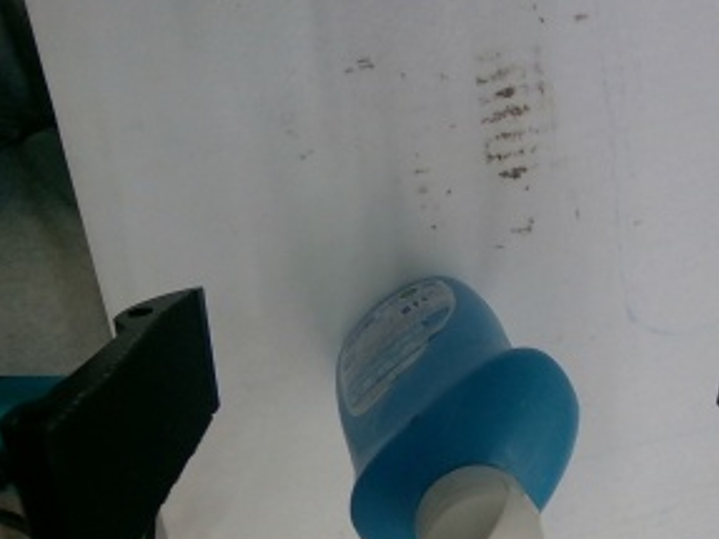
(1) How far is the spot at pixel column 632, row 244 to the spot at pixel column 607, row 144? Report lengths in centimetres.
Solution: ~6.4 centimetres
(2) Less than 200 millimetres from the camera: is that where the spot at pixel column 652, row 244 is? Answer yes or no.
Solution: no
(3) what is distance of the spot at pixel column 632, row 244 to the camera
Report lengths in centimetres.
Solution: Close to 32.3 centimetres.
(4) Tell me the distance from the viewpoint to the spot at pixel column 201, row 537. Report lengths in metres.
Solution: The spot at pixel column 201, row 537 sits about 0.339 metres away.
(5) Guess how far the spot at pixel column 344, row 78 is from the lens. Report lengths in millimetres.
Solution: Close to 299 millimetres.
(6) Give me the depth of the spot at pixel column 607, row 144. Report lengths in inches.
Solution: Maybe 12.3 inches.
